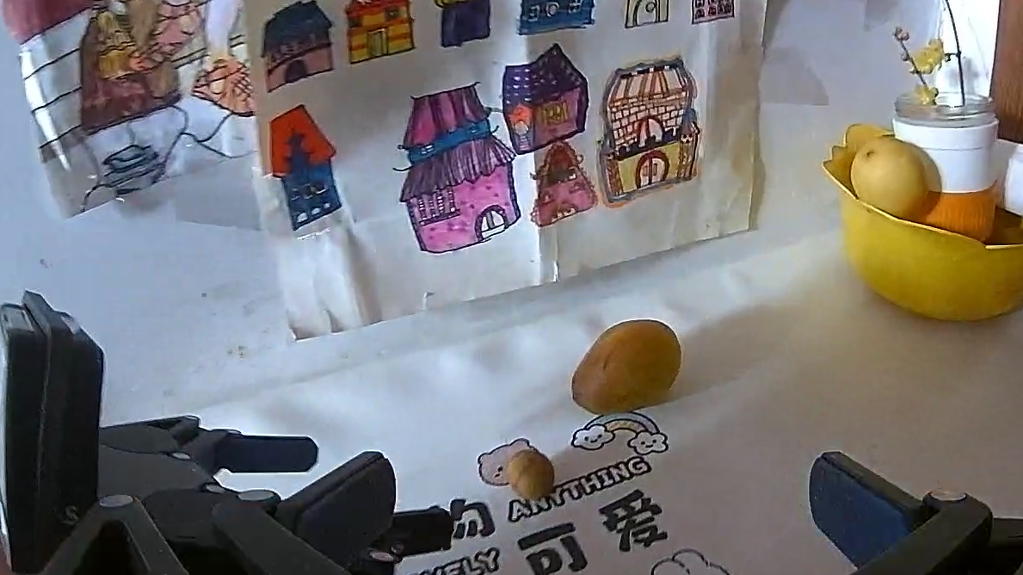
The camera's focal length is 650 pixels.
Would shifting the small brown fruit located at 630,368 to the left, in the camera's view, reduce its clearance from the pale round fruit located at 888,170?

no

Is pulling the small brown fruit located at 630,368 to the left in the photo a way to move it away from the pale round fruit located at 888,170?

yes

